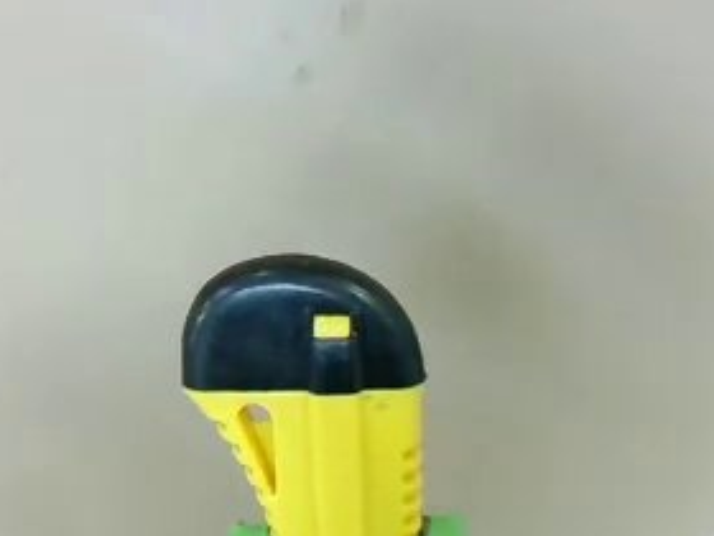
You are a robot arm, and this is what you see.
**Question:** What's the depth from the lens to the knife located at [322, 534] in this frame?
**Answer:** 0.130 m

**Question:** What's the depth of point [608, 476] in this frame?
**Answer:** 0.319 m

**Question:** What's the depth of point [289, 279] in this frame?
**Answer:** 0.126 m

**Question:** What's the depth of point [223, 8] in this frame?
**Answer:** 0.274 m

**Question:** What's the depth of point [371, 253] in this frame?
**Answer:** 0.297 m

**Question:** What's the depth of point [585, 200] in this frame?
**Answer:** 0.289 m

